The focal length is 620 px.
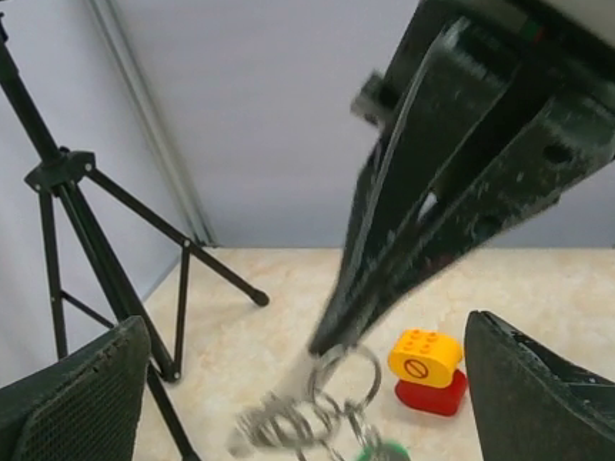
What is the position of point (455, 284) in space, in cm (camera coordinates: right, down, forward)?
(17.9, 6.6, 74.0)

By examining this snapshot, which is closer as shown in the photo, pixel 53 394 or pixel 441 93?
pixel 53 394

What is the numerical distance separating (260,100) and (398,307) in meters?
0.353

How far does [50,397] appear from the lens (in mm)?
91

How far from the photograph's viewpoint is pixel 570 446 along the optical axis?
8.8 centimetres

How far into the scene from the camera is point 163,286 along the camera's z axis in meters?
0.931

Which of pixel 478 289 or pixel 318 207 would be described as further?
pixel 318 207

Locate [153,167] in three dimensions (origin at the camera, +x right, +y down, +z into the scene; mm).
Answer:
(-245, -99, 984)

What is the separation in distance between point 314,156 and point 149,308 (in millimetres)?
324

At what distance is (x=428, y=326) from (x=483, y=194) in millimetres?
538

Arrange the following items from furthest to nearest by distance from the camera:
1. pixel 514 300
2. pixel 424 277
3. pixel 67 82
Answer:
pixel 67 82 → pixel 514 300 → pixel 424 277

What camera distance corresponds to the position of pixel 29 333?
2.540 feet

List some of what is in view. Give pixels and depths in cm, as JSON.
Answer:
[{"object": "red-and-yellow brick", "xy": [427, 371], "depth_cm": 55.4}]

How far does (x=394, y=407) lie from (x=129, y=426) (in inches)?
20.06

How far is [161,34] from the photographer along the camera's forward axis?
0.873m

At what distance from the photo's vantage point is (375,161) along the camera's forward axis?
22.4 centimetres

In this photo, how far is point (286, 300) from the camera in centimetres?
81.1

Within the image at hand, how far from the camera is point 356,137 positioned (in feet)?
2.758
